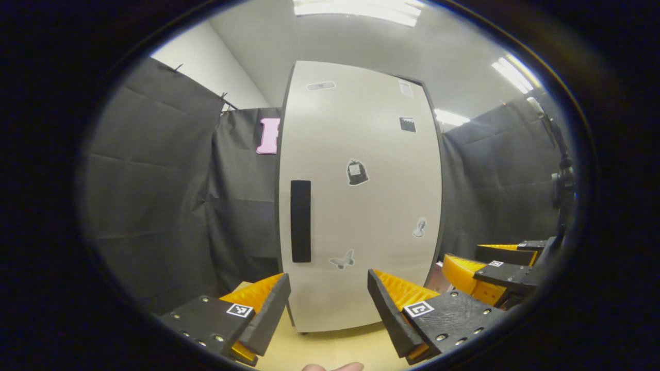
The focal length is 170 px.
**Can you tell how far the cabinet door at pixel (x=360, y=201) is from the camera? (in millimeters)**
Depth: 283 mm.

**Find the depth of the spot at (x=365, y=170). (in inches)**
Looks like 11.3 in.

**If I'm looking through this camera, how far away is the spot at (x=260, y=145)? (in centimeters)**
101.9 cm or so.

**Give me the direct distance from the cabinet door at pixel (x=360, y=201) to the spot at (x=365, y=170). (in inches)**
Close to 2.4 in.

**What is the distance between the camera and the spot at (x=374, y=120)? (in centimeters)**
I'd say 29.9 cm.

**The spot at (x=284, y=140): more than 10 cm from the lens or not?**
Yes.

